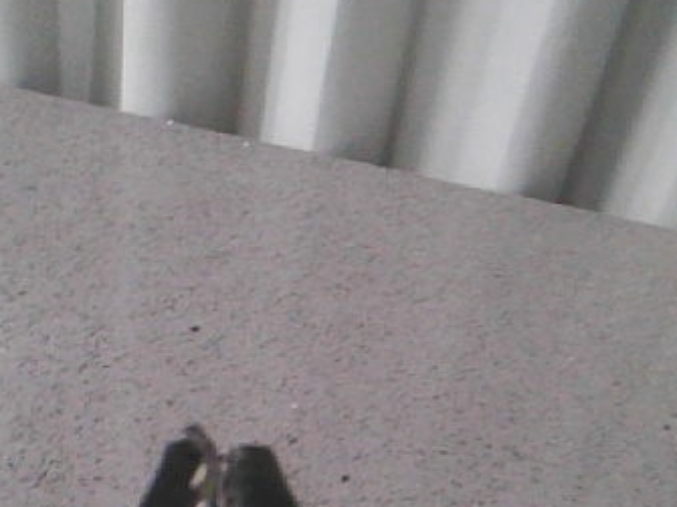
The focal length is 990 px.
So how far away from us is point column 35, row 340 in this picture in mm?
510 millimeters
please estimate depth for point column 362, row 69
[mm]
672 millimeters
Could you estimate how far point column 186, row 303 is from the camera in mm?
551 millimeters
Distance from point column 508, row 380 to point column 186, row 303 in mm?
180 millimeters
